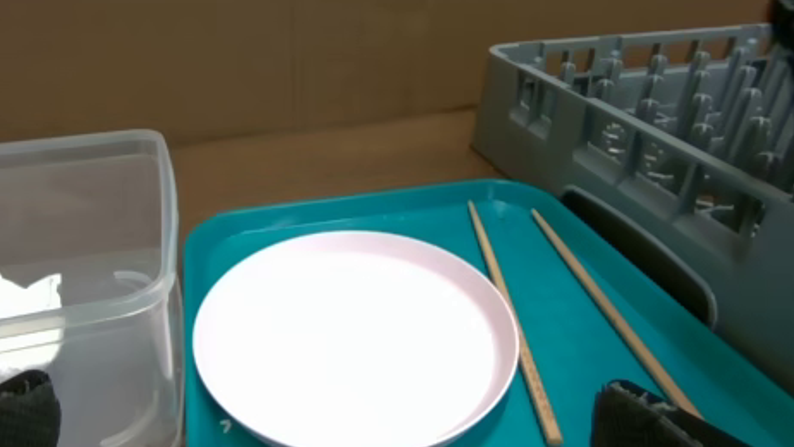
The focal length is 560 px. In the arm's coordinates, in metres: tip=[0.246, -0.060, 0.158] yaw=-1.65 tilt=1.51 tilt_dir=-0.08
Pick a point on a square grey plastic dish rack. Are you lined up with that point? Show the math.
Square grey plastic dish rack: pixel (641, 126)
Going straight down, the gripper lands: below the image
Error right in the image ≈ 0.217 m
Error up in the image ≈ 0.291 m
Image right, in the arm's axes = (cos(yaw), sin(yaw)) = (cos(-1.65), sin(-1.65)) = (-0.079, -0.997)
Image up, in the arm's axes = (-sin(yaw), cos(yaw)) = (0.997, -0.079)
Move = error right × image right + error up × image up = 0.217 × (-0.079, -0.997) + 0.291 × (0.997, -0.079) = (0.273, -0.239) m
New position = tip + move = (0.246, -0.060) + (0.273, -0.239) = (0.519, -0.299) m
Length of the move = √(0.273² + (-0.239)²) = 0.363 m
Lined up (within 0.02 m)? 0.363 ≥ 0.02, so no
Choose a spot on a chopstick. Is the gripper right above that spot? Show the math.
Chopstick: pixel (554, 437)
Going straight down, the gripper lands: below the image
Error right in the image ≈ 0.115 m
Error up in the image ≈ 0.118 m
Image right, in the arm's axes = (cos(yaw), sin(yaw)) = (cos(-1.65), sin(-1.65)) = (-0.079, -0.997)
Image up, in the arm's axes = (-sin(yaw), cos(yaw)) = (0.997, -0.079)
Move = error right × image right + error up × image up = 0.115 × (-0.079, -0.997) + 0.118 × (0.997, -0.079) = (0.109, -0.124) m
New position = tip + move = (0.246, -0.060) + (0.109, -0.124) = (0.355, -0.184) m
Length of the move = √(0.109² + (-0.124)²) = 0.165 m
Lined up (within 0.02 m)? 0.165 ≥ 0.02, so no
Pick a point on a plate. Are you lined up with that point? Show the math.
Plate: pixel (354, 330)
Going straight down, the gripper lands: below the image
Error right in the image ≈ 0.019 m
Error up in the image ≈ 0.196 m
Image right, in the arm's axes = (cos(yaw), sin(yaw)) = (cos(-1.65), sin(-1.65)) = (-0.079, -0.997)
Image up, in the arm's axes = (-sin(yaw), cos(yaw)) = (0.997, -0.079)
Move = error right × image right + error up × image up = 0.019 × (-0.079, -0.997) + 0.196 × (0.997, -0.079) = (0.194, -0.034) m
New position = tip + move = (0.246, -0.060) + (0.194, -0.034) = (0.440, -0.094) m
Length of the move = √(0.194² + (-0.034)²) = 0.197 m
Lined up (within 0.02 m)? 0.197 ≥ 0.02, so no
